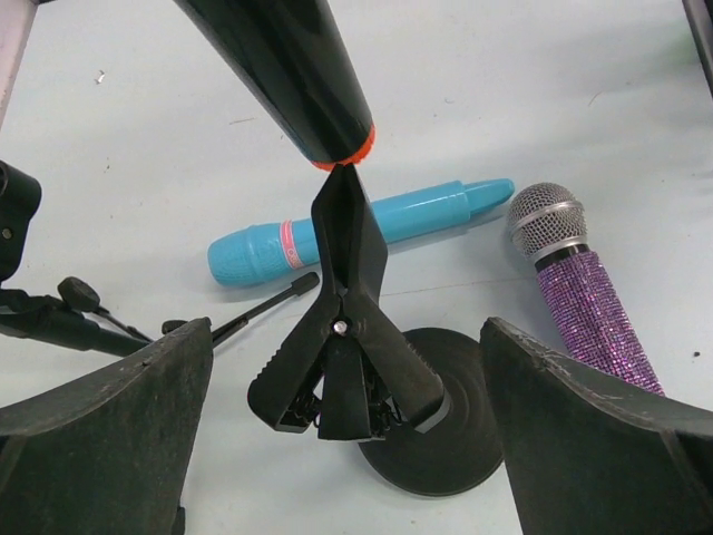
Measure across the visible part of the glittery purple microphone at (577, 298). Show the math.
Physical size ≈ 3.9 cm
Opposite edges: (551, 310), (611, 283)
Apparent size = √((611 - 551)² + (310 - 283)²) = 66 px
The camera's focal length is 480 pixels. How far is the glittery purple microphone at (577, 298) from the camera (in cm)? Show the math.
Depth = focal length × physical size / apparent size = 480 × 3.9 / 66 = 28.4 cm
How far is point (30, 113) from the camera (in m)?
0.550
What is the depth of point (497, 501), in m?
0.300
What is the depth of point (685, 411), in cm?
7.7
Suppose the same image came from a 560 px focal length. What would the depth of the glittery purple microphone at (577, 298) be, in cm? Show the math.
Depth = focal length × physical size / apparent size = 560 × 3.9 / 66 = 33.1 cm
